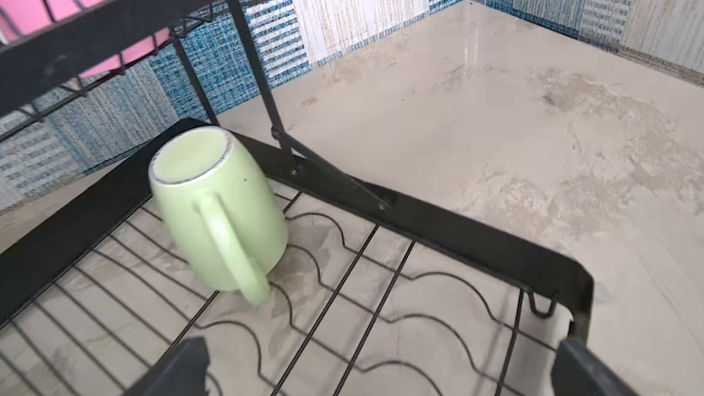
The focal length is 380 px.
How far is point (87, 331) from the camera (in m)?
0.310
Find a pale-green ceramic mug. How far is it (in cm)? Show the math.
Location: (221, 214)
Edges: (179, 135), (268, 295)
Apparent span = sqrt((268 - 179)^2 + (295 - 135)^2) = 183 px
True span ≈ 12.7 cm
Distance from the camera = focal length * true span / apparent span = 380 * 12.7 / 183 = 26.4 cm
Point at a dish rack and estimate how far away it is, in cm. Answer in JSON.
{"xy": [356, 387], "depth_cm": 25.6}
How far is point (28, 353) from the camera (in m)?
0.297
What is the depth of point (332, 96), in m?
0.533
